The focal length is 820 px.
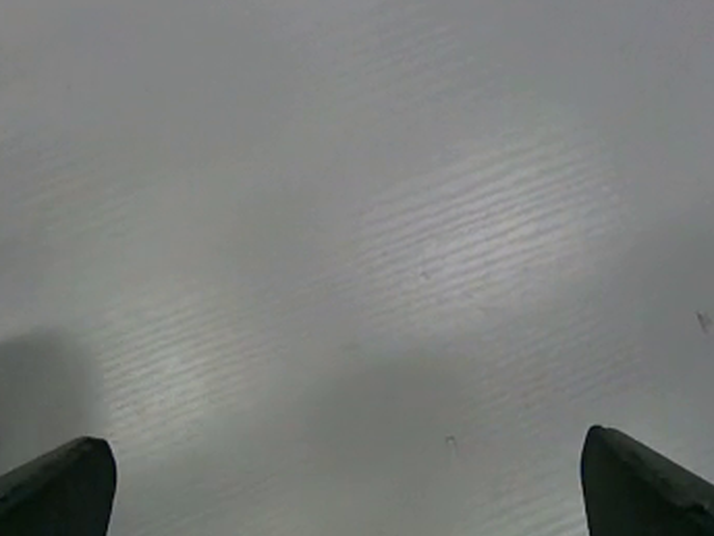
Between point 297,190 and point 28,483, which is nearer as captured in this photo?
point 28,483

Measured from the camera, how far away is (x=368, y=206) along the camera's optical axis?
0.273 m

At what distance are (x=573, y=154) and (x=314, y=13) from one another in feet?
0.319

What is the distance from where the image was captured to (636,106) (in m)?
0.272

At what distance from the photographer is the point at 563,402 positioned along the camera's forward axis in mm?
264

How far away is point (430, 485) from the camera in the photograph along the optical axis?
264 mm

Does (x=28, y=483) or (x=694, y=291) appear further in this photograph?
(x=694, y=291)

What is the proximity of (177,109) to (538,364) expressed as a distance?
14.6 cm

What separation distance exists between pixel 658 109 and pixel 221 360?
0.165m

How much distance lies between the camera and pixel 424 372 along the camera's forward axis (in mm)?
267

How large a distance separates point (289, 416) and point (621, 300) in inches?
4.53

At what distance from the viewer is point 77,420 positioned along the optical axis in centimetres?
27.1

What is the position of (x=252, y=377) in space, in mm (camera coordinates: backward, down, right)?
(-269, 36, -34)

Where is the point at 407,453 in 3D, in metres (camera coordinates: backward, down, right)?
(-0.265, 0.061, 0.017)

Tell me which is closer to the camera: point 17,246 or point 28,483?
point 28,483

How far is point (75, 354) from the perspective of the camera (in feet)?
0.895

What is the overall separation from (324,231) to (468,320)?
55 mm

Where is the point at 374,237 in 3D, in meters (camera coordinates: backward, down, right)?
(-0.272, -0.009, 0.006)

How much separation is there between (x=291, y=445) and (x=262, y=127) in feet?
0.345

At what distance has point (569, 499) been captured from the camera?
261mm

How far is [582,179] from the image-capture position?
0.887 feet
